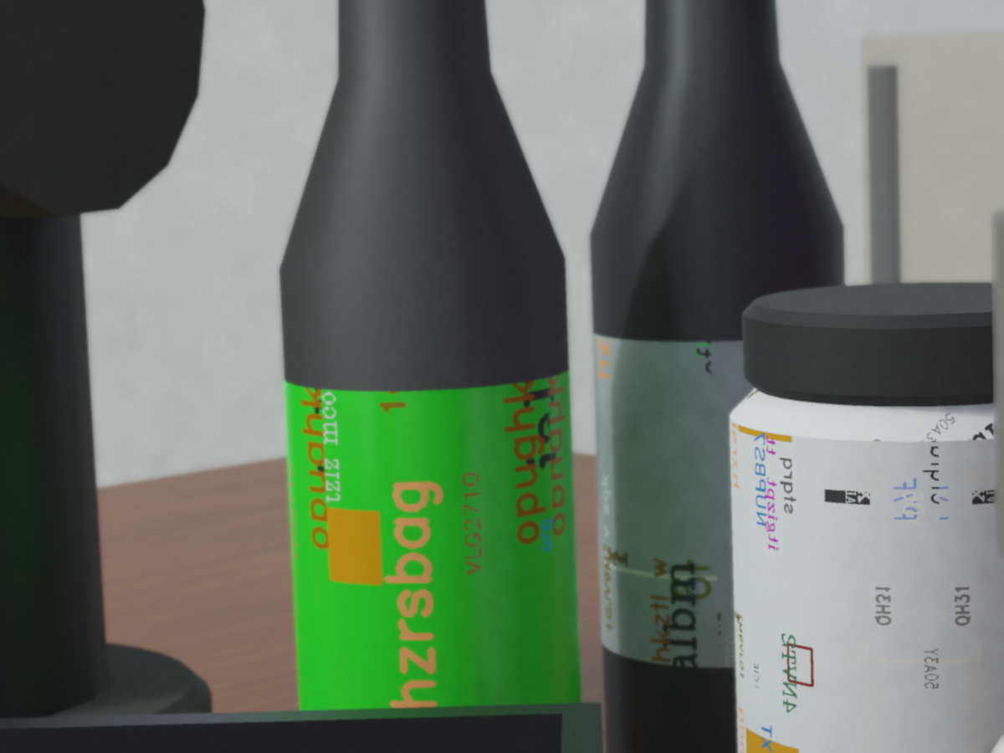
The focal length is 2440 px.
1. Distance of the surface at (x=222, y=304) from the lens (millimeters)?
Approximately 2887 mm.
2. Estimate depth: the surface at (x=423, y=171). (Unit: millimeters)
Approximately 484 mm.
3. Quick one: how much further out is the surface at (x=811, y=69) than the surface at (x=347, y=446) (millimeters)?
Approximately 2121 mm.
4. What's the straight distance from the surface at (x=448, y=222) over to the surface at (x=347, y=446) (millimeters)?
Approximately 49 mm.
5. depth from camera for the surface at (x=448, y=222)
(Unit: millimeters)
Approximately 483 mm.
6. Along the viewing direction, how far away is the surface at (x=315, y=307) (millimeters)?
Approximately 489 mm.
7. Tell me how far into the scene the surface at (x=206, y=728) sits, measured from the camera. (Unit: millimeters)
Approximately 427 mm.
